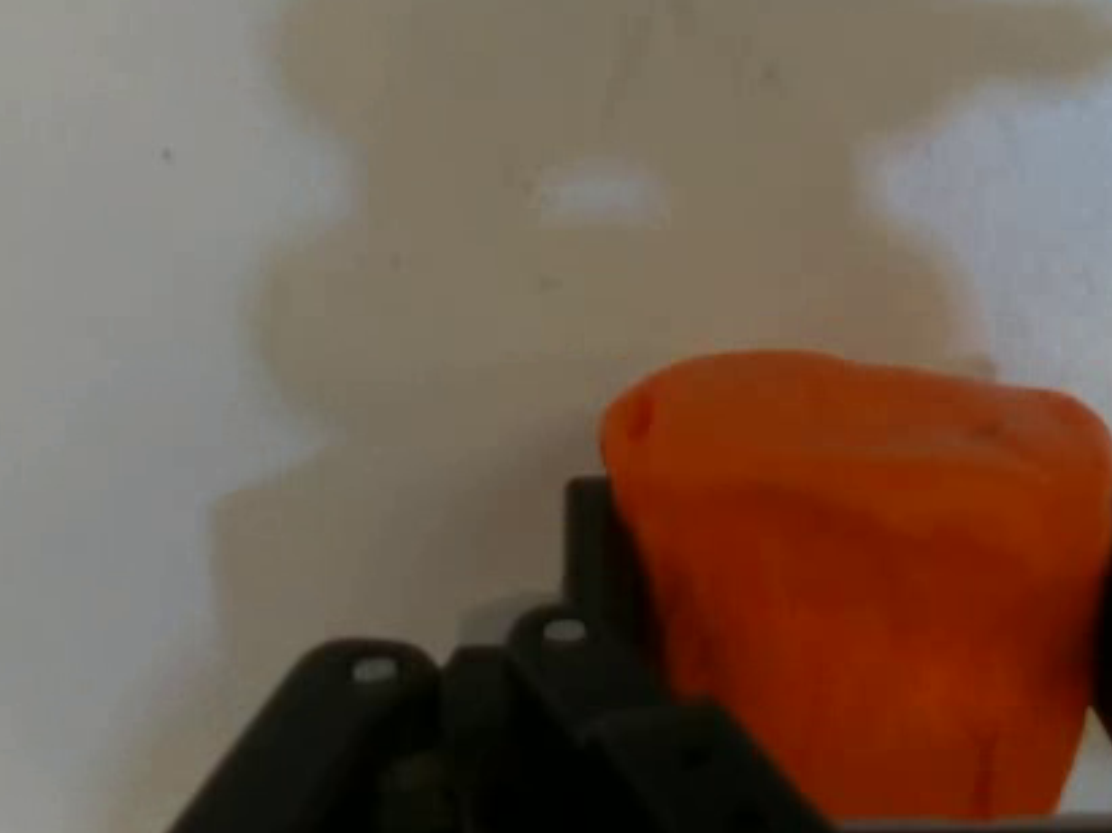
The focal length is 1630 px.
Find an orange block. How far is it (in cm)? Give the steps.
Location: (875, 544)
Opposite edges: (645, 558), (1094, 627)
Size in pixels = √((1094 - 645)² + (627 - 558)²) = 454 px
Physical size ≈ 4.3 cm
Depth = focal length · physical size / size in pixels = 1630 · 4.3 / 454 = 15.4 cm
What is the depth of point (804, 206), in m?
0.236
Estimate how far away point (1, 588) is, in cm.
26.4
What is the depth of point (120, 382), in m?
0.257
